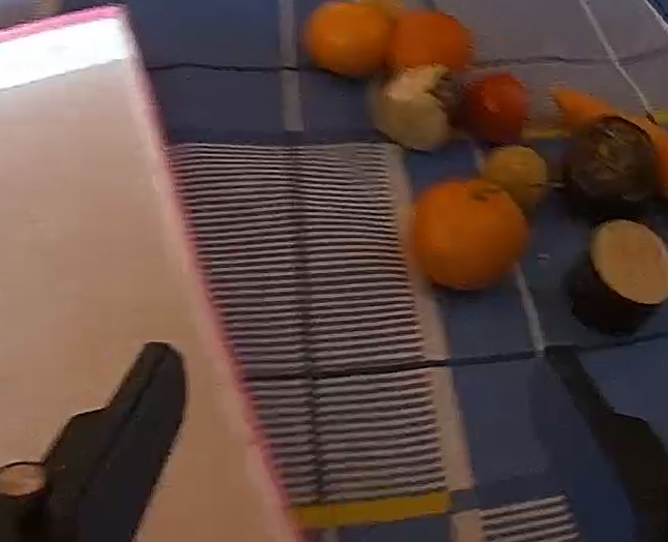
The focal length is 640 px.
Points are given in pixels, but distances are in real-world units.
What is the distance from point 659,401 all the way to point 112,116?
0.807 feet

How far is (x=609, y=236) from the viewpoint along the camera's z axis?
21.0 cm

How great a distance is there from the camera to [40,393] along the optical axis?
0.629ft

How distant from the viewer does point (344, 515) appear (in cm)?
17.9

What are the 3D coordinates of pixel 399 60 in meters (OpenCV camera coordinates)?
(0.028, -0.091, 0.265)

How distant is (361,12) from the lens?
27.3 cm

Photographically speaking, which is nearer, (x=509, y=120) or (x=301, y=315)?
(x=301, y=315)

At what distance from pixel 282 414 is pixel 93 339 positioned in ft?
0.223

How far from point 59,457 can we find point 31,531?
13 millimetres

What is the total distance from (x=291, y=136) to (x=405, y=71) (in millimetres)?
56

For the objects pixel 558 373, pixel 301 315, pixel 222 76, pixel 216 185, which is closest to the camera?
pixel 558 373

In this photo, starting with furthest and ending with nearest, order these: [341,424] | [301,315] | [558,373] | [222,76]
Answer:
[222,76], [301,315], [341,424], [558,373]

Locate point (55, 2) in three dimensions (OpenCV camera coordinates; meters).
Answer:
(-0.156, -0.143, 0.305)

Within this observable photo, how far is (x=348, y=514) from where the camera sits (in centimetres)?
17.9

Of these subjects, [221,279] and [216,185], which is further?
[216,185]

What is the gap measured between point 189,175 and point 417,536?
0.160 metres

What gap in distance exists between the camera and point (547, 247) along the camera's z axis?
9.40 inches

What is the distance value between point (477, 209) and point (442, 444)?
7.8 centimetres

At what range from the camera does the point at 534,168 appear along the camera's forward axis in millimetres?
238

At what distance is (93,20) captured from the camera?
0.258 meters

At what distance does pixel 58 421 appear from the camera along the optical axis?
0.187 m

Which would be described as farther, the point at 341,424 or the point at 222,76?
the point at 222,76

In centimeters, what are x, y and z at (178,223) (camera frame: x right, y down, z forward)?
(-5.0, -1.5, 20.2)
